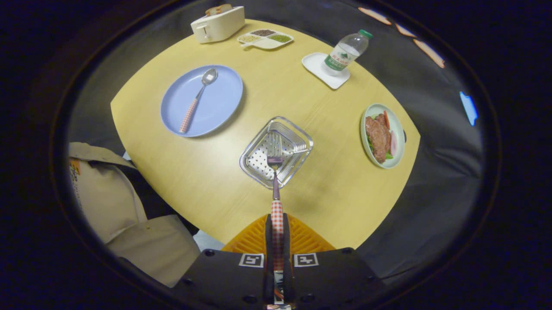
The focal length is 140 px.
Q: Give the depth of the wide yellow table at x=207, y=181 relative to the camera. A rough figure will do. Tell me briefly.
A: Roughly 286 mm.
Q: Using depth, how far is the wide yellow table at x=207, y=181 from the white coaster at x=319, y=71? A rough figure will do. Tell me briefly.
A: It's about 440 mm.
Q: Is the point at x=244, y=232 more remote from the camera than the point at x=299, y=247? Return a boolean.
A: True
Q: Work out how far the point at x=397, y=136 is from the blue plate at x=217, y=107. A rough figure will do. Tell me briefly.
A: It comes to 516 mm.
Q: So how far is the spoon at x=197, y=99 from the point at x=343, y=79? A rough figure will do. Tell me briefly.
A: I get 397 mm.
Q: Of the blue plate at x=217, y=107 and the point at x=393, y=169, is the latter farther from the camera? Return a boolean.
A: True
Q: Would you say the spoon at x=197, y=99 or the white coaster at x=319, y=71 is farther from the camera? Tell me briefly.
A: The white coaster is the farther one.
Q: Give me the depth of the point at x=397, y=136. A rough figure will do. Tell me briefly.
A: Estimated at 324 mm.
